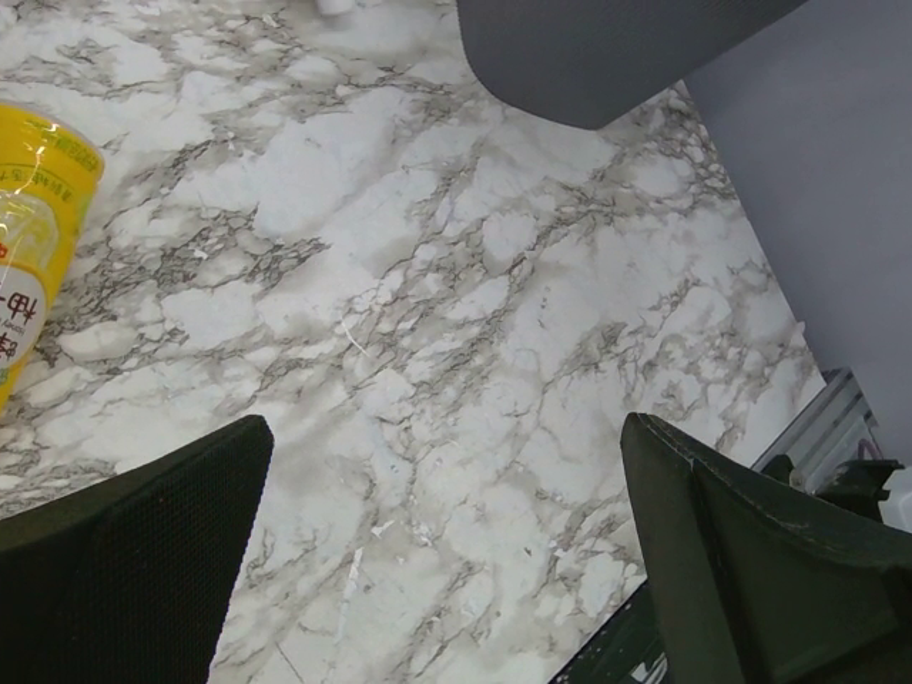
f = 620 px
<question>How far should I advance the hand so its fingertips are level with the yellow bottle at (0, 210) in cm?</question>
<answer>16.2</answer>
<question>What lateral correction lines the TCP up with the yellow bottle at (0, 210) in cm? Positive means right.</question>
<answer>-22.1</answer>
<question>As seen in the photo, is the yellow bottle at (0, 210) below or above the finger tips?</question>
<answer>above</answer>
